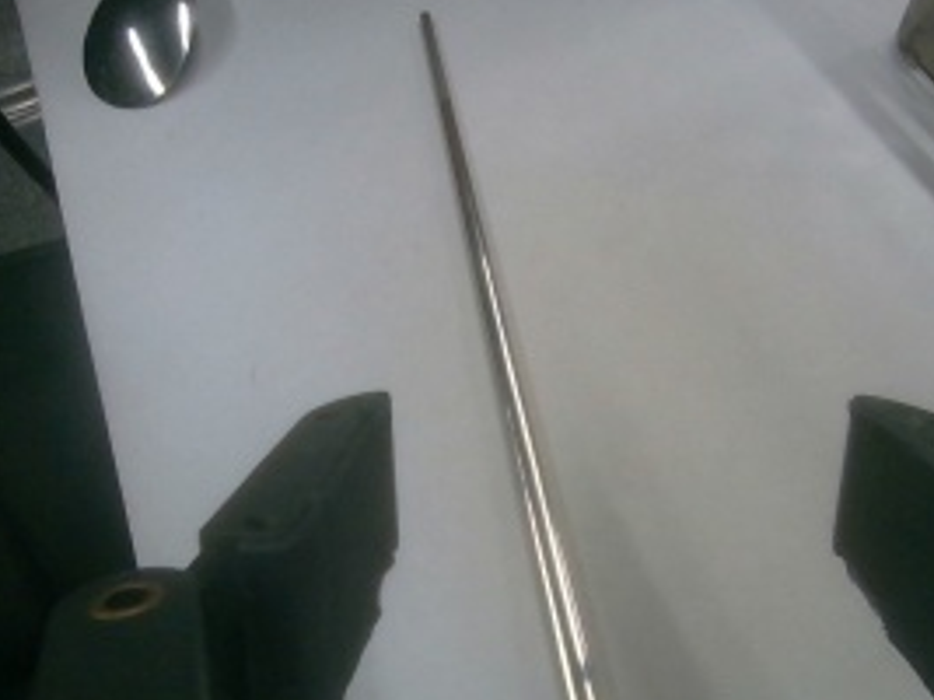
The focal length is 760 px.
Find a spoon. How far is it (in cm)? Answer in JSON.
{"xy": [138, 33], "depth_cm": 23.8}
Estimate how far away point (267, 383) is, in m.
0.191
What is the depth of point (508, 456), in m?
0.179
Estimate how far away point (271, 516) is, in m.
0.072
